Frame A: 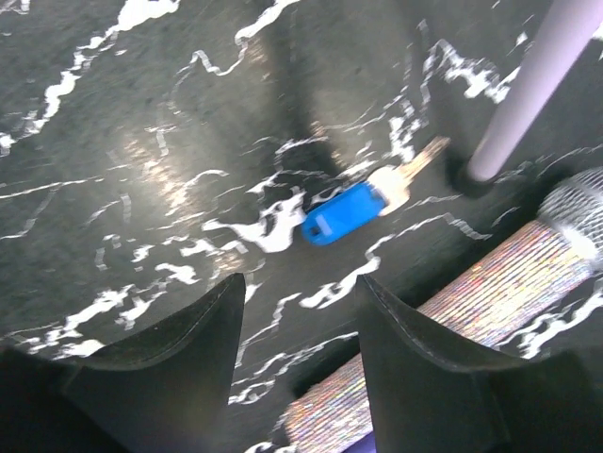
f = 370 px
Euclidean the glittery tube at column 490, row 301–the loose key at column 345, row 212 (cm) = 8.9
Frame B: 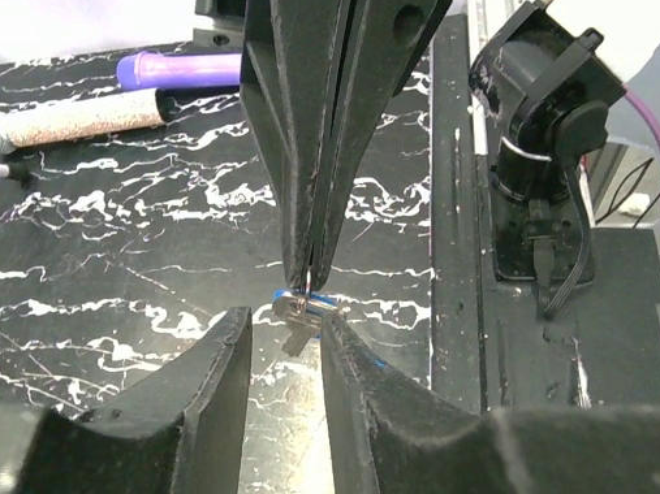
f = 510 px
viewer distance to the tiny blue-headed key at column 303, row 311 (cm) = 16.4
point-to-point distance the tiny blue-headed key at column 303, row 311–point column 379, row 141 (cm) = 36.7
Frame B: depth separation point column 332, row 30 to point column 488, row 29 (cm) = 43.9
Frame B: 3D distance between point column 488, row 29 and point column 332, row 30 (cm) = 50.5
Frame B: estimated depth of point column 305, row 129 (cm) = 13.7
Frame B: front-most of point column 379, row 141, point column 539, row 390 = point column 539, row 390
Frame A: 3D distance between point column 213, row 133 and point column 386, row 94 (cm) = 9.3
